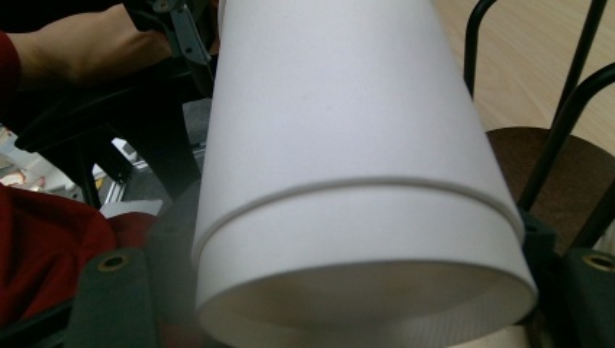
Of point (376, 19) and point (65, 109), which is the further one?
point (65, 109)

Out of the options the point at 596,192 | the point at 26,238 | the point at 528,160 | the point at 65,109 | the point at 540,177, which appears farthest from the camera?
the point at 65,109

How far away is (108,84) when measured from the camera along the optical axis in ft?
1.221

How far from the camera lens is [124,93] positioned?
0.362 metres

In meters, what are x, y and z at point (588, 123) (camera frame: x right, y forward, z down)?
(0.219, 0.243, -0.039)

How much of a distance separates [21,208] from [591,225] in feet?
1.536

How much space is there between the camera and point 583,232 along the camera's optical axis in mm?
132

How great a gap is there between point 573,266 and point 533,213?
6.33 inches

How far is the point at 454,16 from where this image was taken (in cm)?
40.3

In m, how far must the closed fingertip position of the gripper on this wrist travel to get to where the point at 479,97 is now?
0.248

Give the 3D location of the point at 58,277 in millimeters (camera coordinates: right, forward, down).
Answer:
(-214, 269, 90)

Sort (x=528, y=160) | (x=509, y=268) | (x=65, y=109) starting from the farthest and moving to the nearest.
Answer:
(x=65, y=109), (x=528, y=160), (x=509, y=268)

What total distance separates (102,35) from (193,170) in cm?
22.6

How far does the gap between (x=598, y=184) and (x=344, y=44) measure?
0.227 m

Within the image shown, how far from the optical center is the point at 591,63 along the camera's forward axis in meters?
0.285

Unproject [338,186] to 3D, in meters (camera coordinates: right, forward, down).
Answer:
(0.005, 0.048, 0.002)

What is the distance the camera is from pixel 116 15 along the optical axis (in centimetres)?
31.4

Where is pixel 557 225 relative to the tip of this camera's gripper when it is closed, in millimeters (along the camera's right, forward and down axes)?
(143, 76, 25)

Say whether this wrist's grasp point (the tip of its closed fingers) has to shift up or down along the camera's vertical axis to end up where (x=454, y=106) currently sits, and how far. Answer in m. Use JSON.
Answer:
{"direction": "up", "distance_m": 0.020}

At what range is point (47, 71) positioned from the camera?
14.42 inches

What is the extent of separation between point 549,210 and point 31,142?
0.538 metres

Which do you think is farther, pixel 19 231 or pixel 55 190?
pixel 55 190

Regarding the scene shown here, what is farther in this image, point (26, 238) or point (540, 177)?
point (26, 238)

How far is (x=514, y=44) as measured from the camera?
1.094 ft

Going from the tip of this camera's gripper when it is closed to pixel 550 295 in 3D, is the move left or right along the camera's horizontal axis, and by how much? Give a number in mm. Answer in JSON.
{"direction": "right", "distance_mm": 44}

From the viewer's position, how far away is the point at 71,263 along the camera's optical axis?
11.19 inches

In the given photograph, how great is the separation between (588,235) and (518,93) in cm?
19.8
